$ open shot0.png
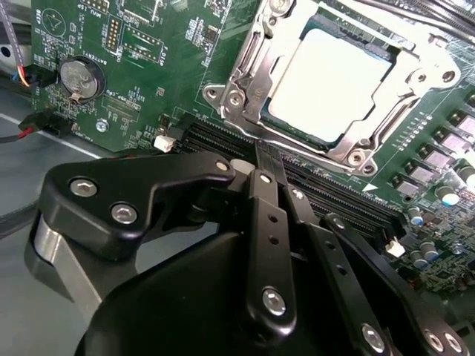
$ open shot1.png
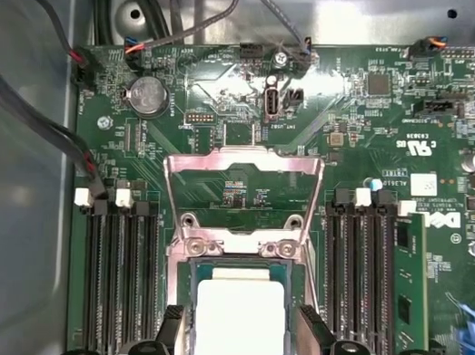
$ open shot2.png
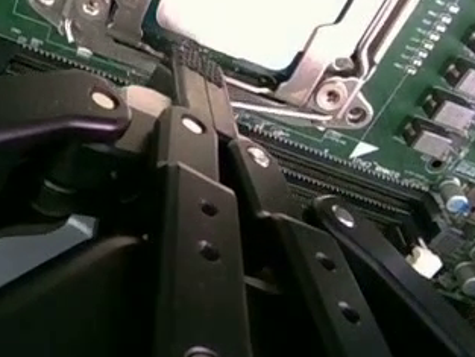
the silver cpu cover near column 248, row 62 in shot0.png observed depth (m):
0.134
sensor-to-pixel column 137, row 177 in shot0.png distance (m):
0.088
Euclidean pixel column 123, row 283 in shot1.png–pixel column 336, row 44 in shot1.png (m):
0.170
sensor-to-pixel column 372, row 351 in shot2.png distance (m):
0.084
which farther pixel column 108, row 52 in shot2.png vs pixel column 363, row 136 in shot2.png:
pixel column 363, row 136 in shot2.png
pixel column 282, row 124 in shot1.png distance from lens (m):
0.191
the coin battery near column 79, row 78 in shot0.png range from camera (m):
0.151
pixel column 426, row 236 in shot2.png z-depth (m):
0.192
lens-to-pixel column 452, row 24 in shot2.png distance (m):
0.166
